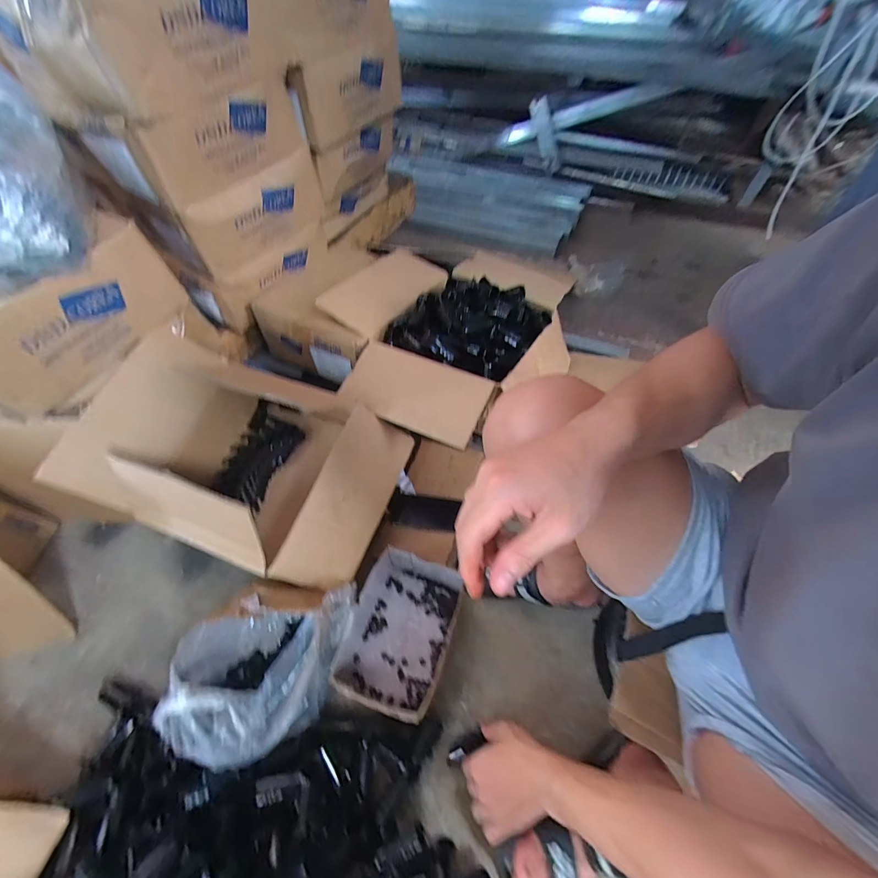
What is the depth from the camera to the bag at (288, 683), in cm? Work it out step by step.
Opposite edges: (156, 732), (354, 590)
Real size across the line of sight ≈ 35.2 cm
Size in pixels = √((354 - 156)² + (732 - 590)²) = 244 px
Focal length ≈ 370 px
Distance = focal length × real size / size in pixels = 370 × 35.2 / 244 = 53.4 cm
